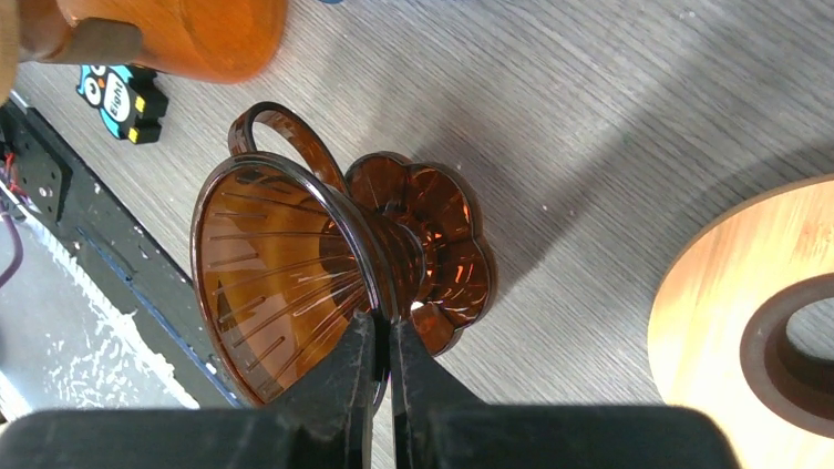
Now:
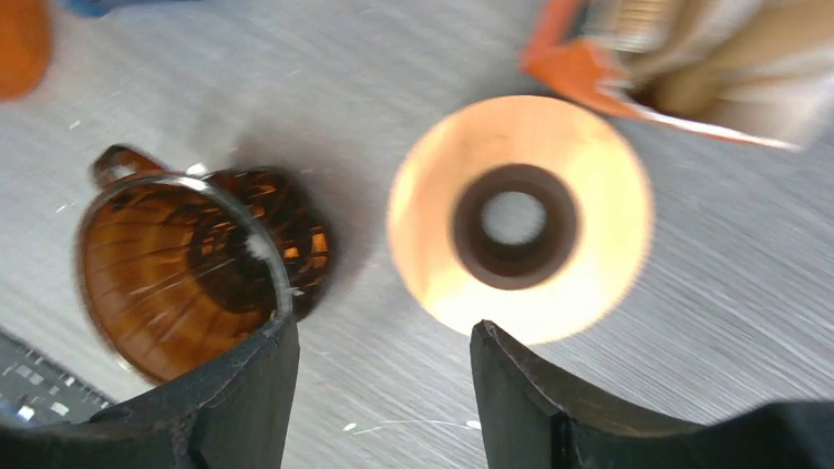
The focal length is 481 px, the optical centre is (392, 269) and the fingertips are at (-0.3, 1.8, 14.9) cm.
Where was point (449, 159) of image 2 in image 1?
[777, 247]
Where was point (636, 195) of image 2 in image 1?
out of view
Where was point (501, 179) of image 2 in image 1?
out of view
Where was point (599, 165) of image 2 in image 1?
out of view
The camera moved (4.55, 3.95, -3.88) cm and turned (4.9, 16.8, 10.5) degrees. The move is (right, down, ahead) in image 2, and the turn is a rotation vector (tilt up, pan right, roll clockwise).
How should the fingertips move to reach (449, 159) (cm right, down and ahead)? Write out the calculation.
Same point in image 1: (777, 247)
Lens distortion: small
Without the rotation = (777, 247) rotated by (-4.9, -16.8, -10.5) degrees = (580, 241)
Parallax in x = 580 − 449 = 131 px
Pixels from centre = 580 − 392 = 188 px
Depth = (focal length × move right − pixels from centre × move ahead) ÷ parallax = (481 × 4.55 − 188 × (-3.88)) ÷ 131 = (2188.55 − (-729.44)) ÷ 131 = 2917.99 ÷ 131 = 22.3 cm
Right of the camera = (x − centre x) × depth ÷ focal length = (449 − 392) × 22.3 ÷ 481 = 2.6 cm
Down from the camera = (y − centre y) × depth ÷ focal length = (159 − 269) × 22.3 ÷ 481 = -5.1 cm
From the fingertips = (right, down, depth) − fingertips = (2.6, -5.1, 22.3) − (-0.3, 1.8, 14.9) = (2.9, -6.9, 7.4) cm
Between the fingers? no
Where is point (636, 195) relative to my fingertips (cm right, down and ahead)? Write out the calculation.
Same point in image 1: out of view, so can't triangulate
Depth ≈ 21.2 cm
Right of the camera = (x − centre x) × depth ÷ focal length = (636 − 392) × 21.2 ÷ 481 = 10.8 cm
Down from the camera = (y − centre y) × depth ÷ focal length = (195 − 269) × 21.2 ÷ 481 = -3.3 cm
From the fingertips = (right, down, depth) − fingertips = (10.8, -3.3, 21.2) − (-0.3, 1.8, 14.9) = (11.1, -5.1, 6.3) cm
Between the fingers? no
